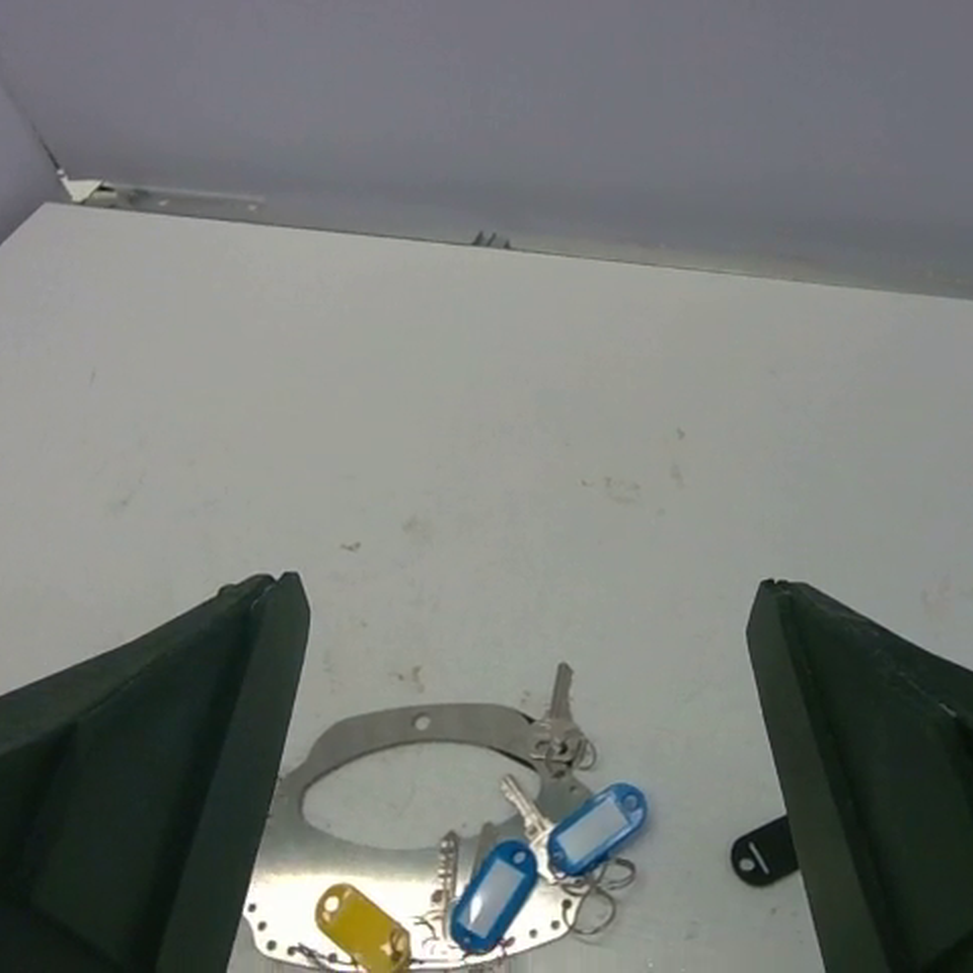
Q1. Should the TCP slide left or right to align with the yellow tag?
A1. Left.

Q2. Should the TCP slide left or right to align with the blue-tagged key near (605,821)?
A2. Right.

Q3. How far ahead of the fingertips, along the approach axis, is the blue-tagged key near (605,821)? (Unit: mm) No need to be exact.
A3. About 53 millimetres.

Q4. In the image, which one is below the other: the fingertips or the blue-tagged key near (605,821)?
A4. The blue-tagged key near (605,821).

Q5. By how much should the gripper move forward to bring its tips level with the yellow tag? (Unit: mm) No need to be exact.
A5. About 17 millimetres.

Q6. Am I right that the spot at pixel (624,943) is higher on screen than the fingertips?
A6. No.

